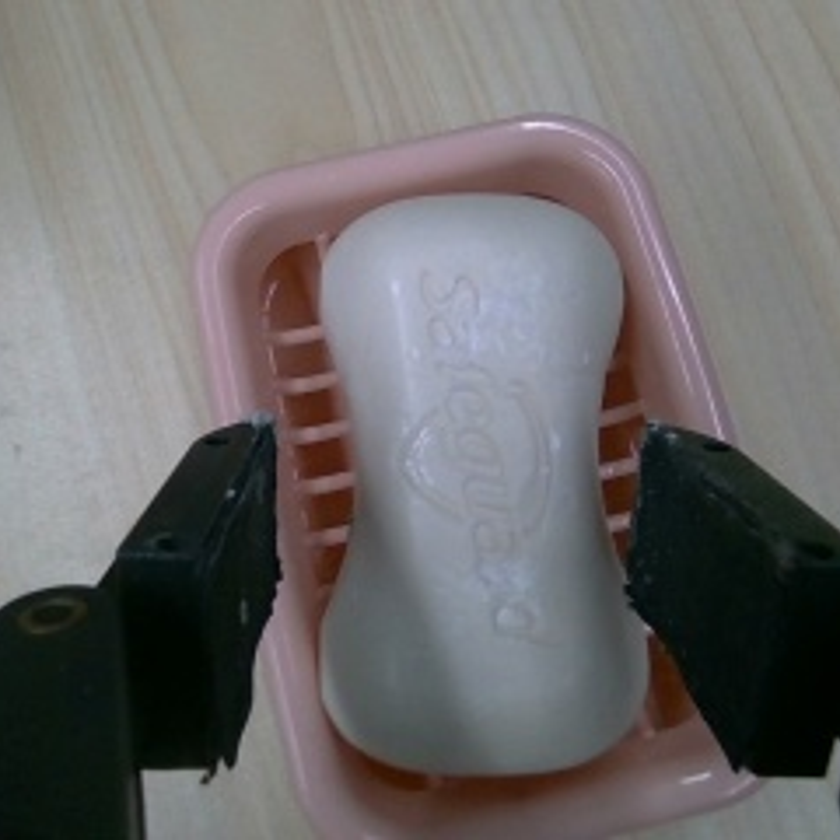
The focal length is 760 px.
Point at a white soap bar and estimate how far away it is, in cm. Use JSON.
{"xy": [481, 635], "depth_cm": 10.7}
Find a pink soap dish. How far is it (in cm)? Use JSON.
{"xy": [663, 778], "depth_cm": 12.0}
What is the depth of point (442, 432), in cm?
11.2
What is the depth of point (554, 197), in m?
0.142
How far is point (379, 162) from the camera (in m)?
0.135
